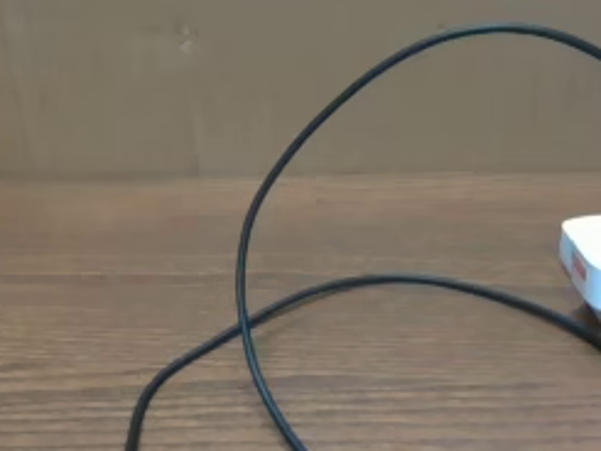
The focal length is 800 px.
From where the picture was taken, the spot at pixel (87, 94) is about 0.637 meters away.
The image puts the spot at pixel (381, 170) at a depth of 0.639 meters.
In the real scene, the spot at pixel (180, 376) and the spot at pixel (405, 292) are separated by 0.144 meters, point to point.
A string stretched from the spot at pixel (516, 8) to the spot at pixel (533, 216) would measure 0.147 meters.
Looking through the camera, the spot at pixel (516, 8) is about 0.568 meters away.
